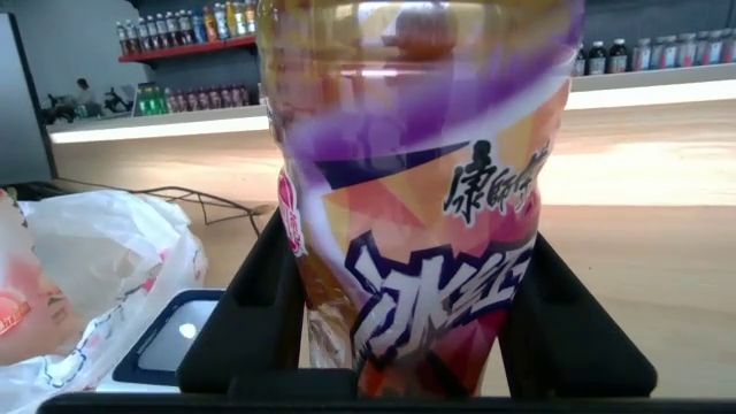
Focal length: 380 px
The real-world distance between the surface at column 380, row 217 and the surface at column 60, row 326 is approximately 47.3 centimetres.
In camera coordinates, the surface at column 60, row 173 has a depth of 71.5 centimetres.
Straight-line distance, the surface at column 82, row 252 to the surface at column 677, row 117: 73.4 centimetres.
